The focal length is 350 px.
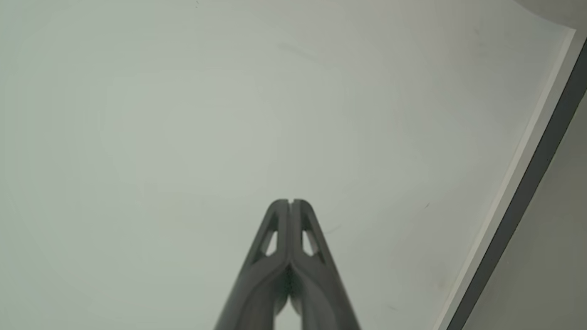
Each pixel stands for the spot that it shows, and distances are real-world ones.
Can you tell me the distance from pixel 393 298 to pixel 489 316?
8.29 inches

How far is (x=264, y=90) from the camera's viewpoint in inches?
20.77

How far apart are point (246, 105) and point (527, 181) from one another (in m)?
0.496

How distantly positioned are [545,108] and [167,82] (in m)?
0.581

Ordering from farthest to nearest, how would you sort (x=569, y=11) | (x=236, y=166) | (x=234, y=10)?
(x=236, y=166), (x=234, y=10), (x=569, y=11)

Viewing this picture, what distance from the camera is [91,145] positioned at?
559mm

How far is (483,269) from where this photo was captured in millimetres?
677

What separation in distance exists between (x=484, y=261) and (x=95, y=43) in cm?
76.5

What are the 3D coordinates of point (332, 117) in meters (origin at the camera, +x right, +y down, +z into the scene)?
(0.059, -0.072, 0.547)

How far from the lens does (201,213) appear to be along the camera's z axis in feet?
2.023

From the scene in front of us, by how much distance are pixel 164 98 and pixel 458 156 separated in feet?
1.562

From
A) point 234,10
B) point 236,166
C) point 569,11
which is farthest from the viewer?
point 236,166

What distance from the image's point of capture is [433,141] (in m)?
0.567

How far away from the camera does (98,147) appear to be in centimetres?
56.1

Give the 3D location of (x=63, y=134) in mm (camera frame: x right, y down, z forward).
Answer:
(-364, -48, 550)

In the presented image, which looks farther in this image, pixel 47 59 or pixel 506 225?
pixel 506 225

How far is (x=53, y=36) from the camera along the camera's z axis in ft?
1.604

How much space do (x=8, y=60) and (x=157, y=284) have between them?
1.487ft

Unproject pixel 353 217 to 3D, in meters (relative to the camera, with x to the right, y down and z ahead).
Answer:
(0.108, 0.094, 0.625)

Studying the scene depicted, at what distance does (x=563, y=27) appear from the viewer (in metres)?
0.495

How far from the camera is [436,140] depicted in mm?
566

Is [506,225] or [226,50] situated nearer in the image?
[226,50]

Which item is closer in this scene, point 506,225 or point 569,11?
point 569,11
